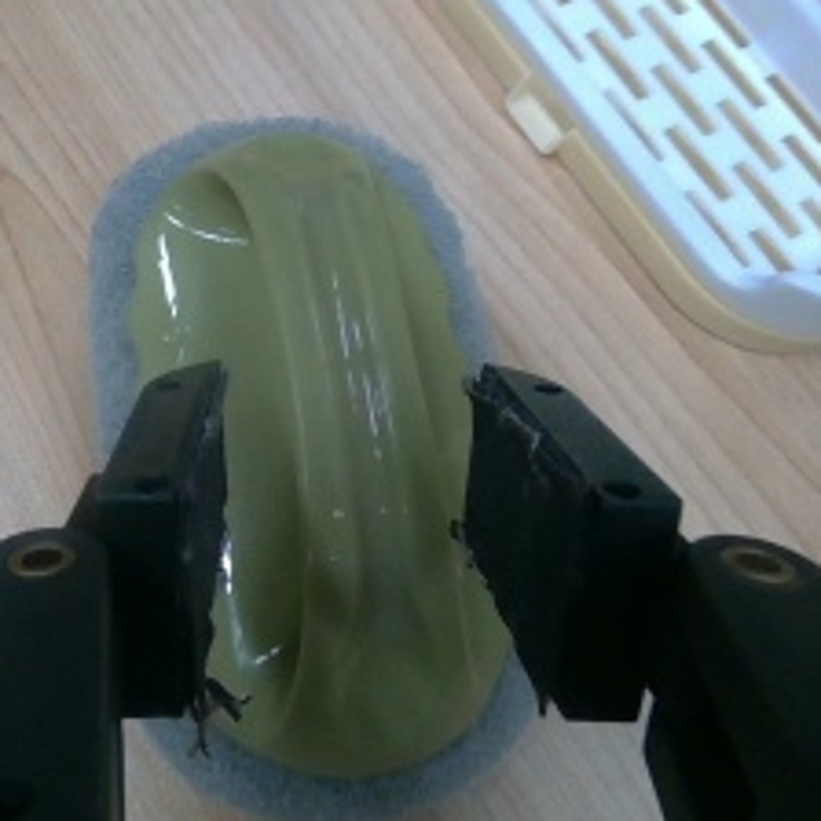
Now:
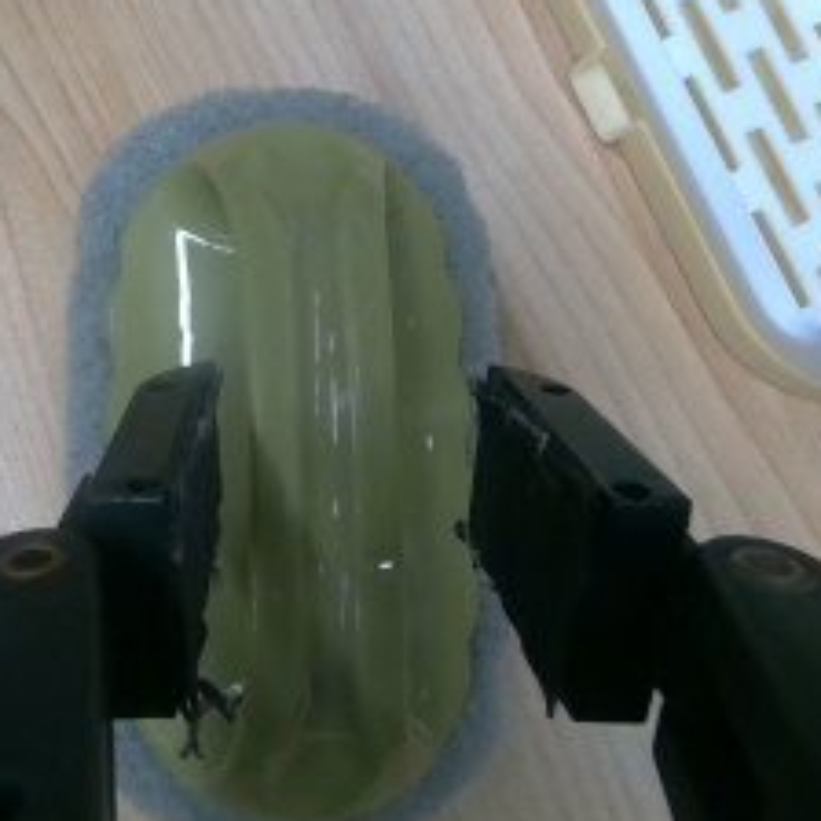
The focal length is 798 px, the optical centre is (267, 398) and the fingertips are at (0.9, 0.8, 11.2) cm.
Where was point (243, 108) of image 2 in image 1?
[230, 135]
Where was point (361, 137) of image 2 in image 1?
[341, 145]
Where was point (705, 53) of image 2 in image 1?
[616, 71]
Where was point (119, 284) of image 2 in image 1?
[135, 291]
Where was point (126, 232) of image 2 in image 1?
[138, 245]
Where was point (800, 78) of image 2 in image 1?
[700, 85]
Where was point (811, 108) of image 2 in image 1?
[714, 107]
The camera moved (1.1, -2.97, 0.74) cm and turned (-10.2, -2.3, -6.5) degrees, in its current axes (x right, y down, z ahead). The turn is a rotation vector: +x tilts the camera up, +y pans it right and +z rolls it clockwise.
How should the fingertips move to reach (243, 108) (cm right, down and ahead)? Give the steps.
In image 1: (230, 135)
Lens distortion: small
Corrected for the turn = (230, 135) rotated by (10.2, 2.3, 6.5) degrees = (301, -35)
Shift in y = -35 - 108 = -143 px
Pixels from centre = -35 - 398 = -433 px
Depth = (focal length * move down - pixels from centre * move ahead) / shift = (798 * (-2.97) - (-433) * 0.74) / (-143) = (-2370.06 - (-320.42)) / (-143) = -2049.64 / (-143) = 14.3 cm
Right of the camera = (x - centre x) * depth / focal length = (243 - 267) * 14.3 / 798 = -0.4 cm
Down from the camera = (y - centre y) * depth / focal length = (108 - 398) * 14.3 / 798 = -5.2 cm
From the fingertips = (right, down, depth) - fingertips = (-0.4, -5.2, 14.3) - (0.9, 0.8, 11.2) = (-1.3, -6.0, 3.1) cm
Would closing now pinch that exact spot? no
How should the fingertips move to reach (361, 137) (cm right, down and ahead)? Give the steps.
In image 1: (341, 145)
Lens distortion: small
Corrected for the turn = (341, 145) rotated by (10.2, 2.3, 6.5) degrees = (419, -11)
Shift in y = -11 - 137 = -148 px
Pixels from centre = -11 - 398 = -409 px
Depth = (focal length * move down - pixels from centre * move ahead) / shift = (798 * (-2.97) - (-409) * 0.74) / (-148) = (-2370.06 - (-302.66)) / (-148) = -2067.4 / (-148) = 14.0 cm
Right of the camera = (x - centre x) * depth / focal length = (361 - 267) * 14.0 / 798 = 1.6 cm
Down from the camera = (y - centre y) * depth / focal length = (137 - 398) * 14.0 / 798 = -4.6 cm
From the fingertips = (right, down, depth) - fingertips = (1.6, -4.6, 14.0) - (0.9, 0.8, 11.2) = (0.7, -5.4, 2.8) cm
Would closing now pinch that exact spot? no
